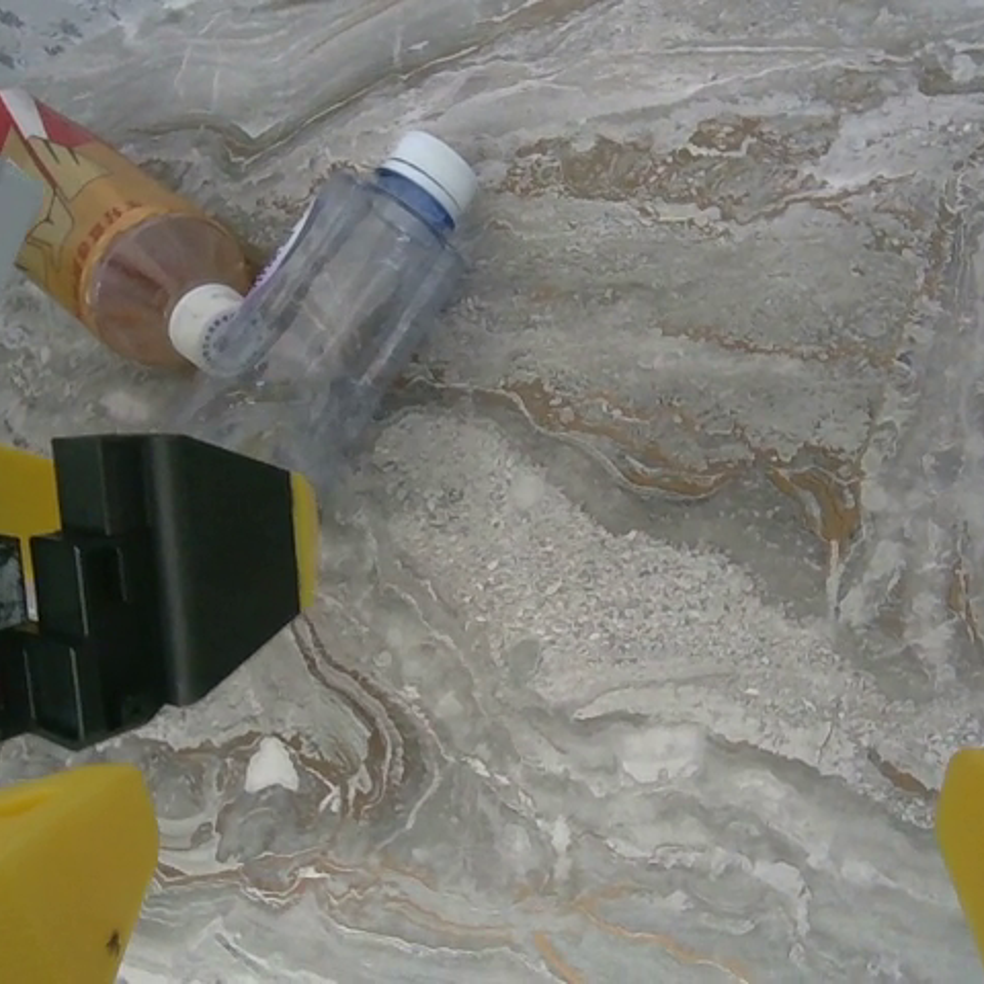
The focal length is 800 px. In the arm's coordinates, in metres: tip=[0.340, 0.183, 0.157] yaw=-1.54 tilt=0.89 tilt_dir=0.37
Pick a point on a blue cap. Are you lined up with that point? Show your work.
Blue cap: pixel (429, 173)
Going straight down, the gripper lands at: (744, 801)
Gap right in the picture ≈ -0.076 m
Gap up in the picture ≈ 0.201 m
Picture right, in the arm's axes = (cos(yaw), sin(yaw)) = (cos(-1.54), sin(-1.54)) = (0.031, -1.000)
Picture up, in the arm's axes = (-sin(yaw), cos(yaw)) = (1.000, 0.031)
Move = gap right * picture right + gap up * picture up = -0.076 * (0.031, -1.000) + 0.201 * (1.000, 0.031) = (0.199, 0.082) m
Goal = tip + move = (0.340, 0.183) + (0.199, 0.082) = (0.539, 0.265) m
Distance to move = sqrt(0.199^2 + 0.082^2) = 0.215 m
Lined up (within 0.02 m)? 0.215 >= 0.02, so no
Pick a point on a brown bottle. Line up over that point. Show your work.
Brown bottle: pixel (109, 251)
Going straight down, the gripper lands at: (744, 801)
Gap right in the picture ≈ -0.192 m
Gap up in the picture ≈ 0.188 m
Picture right, in the arm's axes = (cos(yaw), sin(yaw)) = (cos(-1.54), sin(-1.54)) = (0.031, -1.000)
Picture up, in the arm's axes = (-sin(yaw), cos(yaw)) = (1.000, 0.031)
Move = gap right * picture right + gap up * picture up = -0.192 * (0.031, -1.000) + 0.188 * (1.000, 0.031) = (0.182, 0.198) m
Goal = tip + move = (0.340, 0.183) + (0.182, 0.198) = (0.522, 0.381) m
Distance to move = sqrt(0.182^2 + 0.198^2) = 0.269 m
Lined up already (within 0.02 m)? 0.269 >= 0.02, so no
